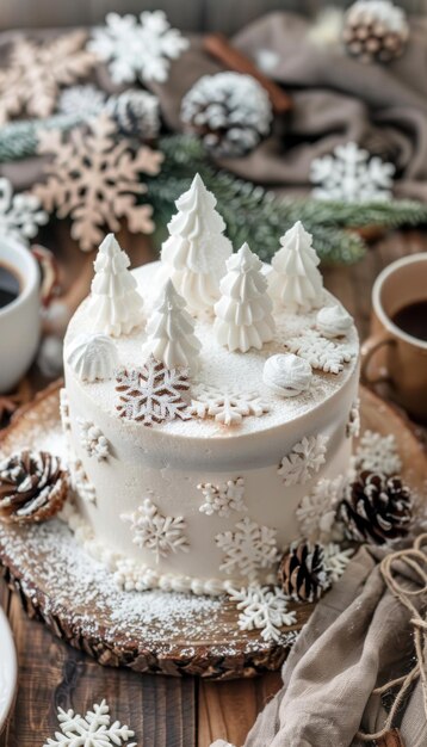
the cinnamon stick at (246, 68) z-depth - 118.5 cm
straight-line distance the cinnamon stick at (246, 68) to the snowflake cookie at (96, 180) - 15.8 cm
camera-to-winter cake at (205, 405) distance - 86.8 cm
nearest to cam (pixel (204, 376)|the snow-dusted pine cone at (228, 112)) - pixel (204, 376)
